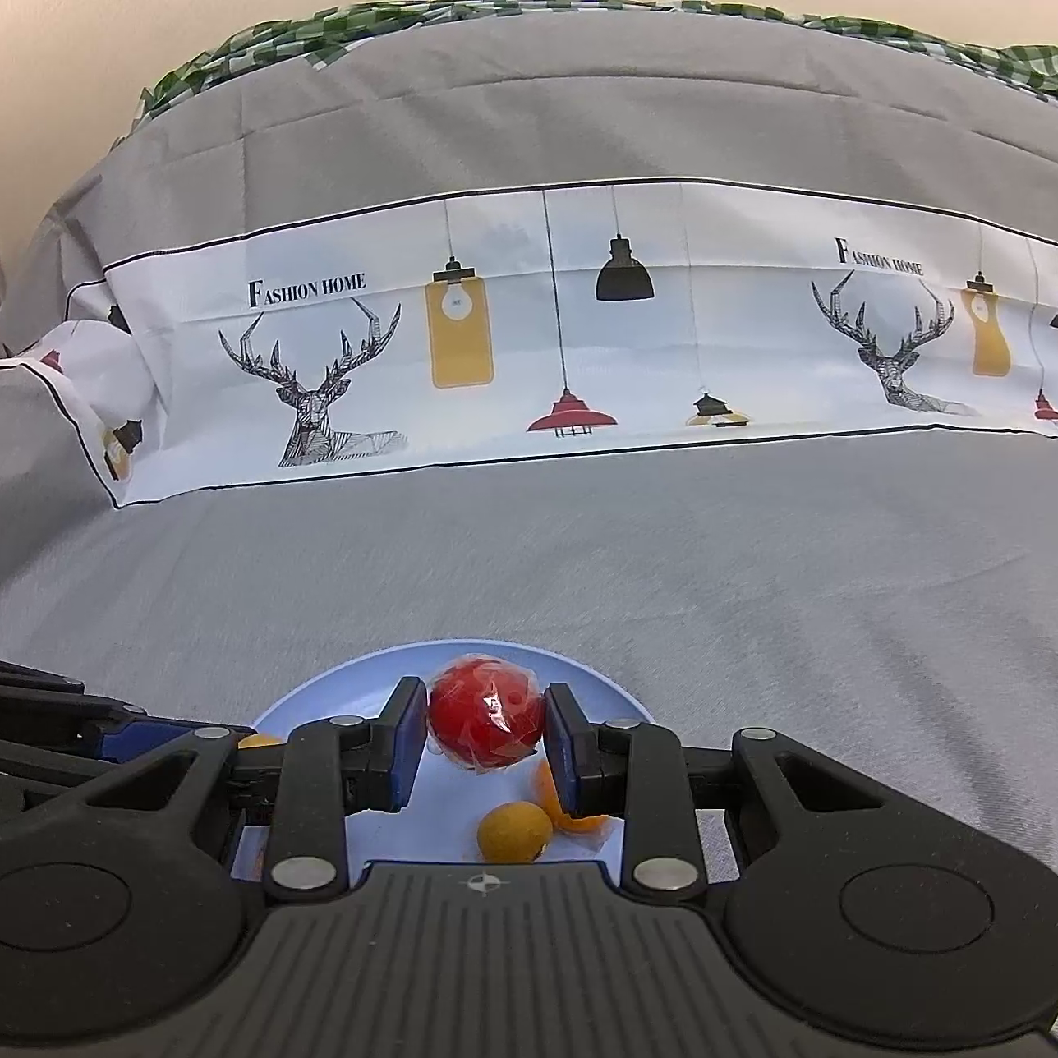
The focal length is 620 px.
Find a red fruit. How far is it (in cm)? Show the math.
Pixel: (485, 706)
Edges: (485, 655), (485, 769)
Span in pixels = 769 - 655 = 114 px
Actual span: about 2.7 cm
Distance from the camera = focal length * actual span / span in pixels = 620 * 2.7 / 114 = 14.7 cm
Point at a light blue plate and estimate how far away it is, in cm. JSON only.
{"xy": [434, 828], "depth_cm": 23.8}
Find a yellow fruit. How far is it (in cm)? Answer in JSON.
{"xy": [512, 832], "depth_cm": 21.2}
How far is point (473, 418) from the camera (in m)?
0.573
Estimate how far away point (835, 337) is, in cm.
54.3
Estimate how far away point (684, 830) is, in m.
0.066
